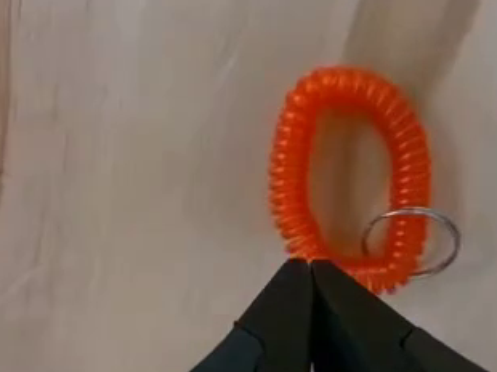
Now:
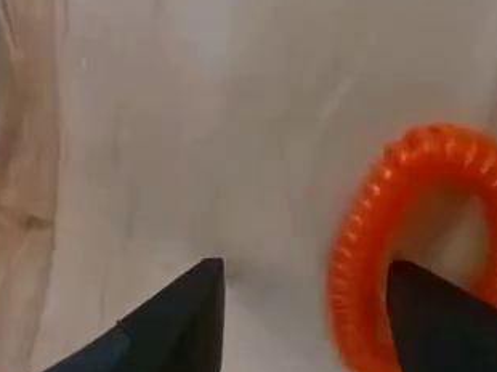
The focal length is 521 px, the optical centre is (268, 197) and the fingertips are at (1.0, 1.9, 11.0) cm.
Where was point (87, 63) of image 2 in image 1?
[35, 37]
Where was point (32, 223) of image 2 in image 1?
out of view
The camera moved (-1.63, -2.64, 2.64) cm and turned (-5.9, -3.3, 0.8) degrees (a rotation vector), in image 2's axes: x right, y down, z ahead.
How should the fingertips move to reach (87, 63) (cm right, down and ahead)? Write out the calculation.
Same point in image 1: (35, 37)
Lens distortion: small
With the camera's turn undone = (35, 37) rotated by (5.9, 3.3, -0.8) degrees = (60, -16)
Parallax in y = -16 - 63 = -79 px
Pixels from centre = -16 - 197 = -213 px
Depth = (focal length * move down - pixels from centre * move ahead) / parallax = (521 * (-2.64) - (-213) * 2.64) / (-79) = (-1375.44 - (-562.32)) / (-79) = -813.12 / (-79) = 10.3 cm
Right of the camera = (x - centre x) * depth / focal length = (87 - 268) * 10.3 / 521 = -3.6 cm
Down from the camera = (y - centre y) * depth / focal length = (63 - 197) * 10.3 / 521 = -2.6 cm
Offset = (right, down, depth) - fingertips = (-3.6, -2.6, 10.3) - (1.0, 1.9, 11.0) = (-4.6, -4.5, -0.7) cm
Between the fingers? no
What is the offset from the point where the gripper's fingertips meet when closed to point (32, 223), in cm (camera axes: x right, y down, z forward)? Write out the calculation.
Same point in image 1: out of view, so can't triangulate
Depth by eye: about 11.6 cm
Right of the camera = (x - centre x) * depth / focal length = (32 - 268) * 11.6 / 521 = -5.3 cm
Down from the camera = (y - centre y) * depth / focal length = (223 - 197) * 11.6 / 521 = 0.6 cm
Offset = (right, down, depth) - fingertips = (-5.3, 0.6, 11.6) - (1.0, 1.9, 11.0) = (-6.3, -1.3, 0.6) cm
Between the fingers? no
